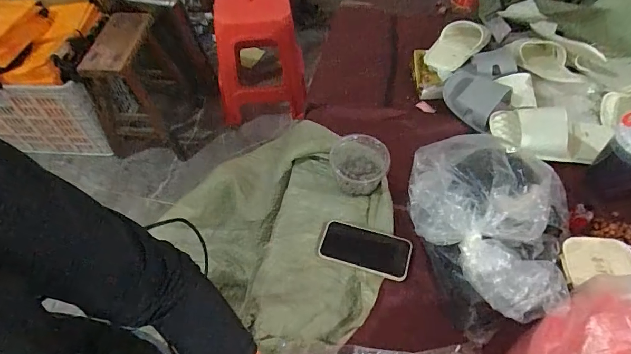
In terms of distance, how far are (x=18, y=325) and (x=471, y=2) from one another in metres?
1.201

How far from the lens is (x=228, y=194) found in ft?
3.174

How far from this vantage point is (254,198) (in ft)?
3.029

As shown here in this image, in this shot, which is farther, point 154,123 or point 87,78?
point 154,123

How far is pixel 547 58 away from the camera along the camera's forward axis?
0.941 meters

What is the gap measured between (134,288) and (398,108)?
0.739 metres

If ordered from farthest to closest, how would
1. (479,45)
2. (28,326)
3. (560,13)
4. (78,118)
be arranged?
(78,118) > (479,45) > (560,13) > (28,326)

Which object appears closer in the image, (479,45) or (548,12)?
(548,12)

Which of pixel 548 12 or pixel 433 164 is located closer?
pixel 433 164

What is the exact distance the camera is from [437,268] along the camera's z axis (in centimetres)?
63.9

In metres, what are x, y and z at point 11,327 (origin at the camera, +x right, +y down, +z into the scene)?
(-0.254, 0.127, 0.325)

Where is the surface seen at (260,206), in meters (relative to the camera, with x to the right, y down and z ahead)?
(-0.127, 0.067, 0.891)

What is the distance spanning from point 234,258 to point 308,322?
0.385m

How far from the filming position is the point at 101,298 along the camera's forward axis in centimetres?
35.2

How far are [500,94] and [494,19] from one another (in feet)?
1.124

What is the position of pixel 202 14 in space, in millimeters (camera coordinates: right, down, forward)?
(-505, -729, 1738)

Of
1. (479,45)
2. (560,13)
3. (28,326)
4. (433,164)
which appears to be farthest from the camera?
(479,45)

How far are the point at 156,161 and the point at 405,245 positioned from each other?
3.891 feet

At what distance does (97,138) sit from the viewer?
1450mm

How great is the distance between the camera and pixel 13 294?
33.4cm

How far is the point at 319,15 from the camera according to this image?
1855mm

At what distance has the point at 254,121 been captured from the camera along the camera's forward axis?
1.618 metres

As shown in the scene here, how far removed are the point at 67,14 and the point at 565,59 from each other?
63.99 inches
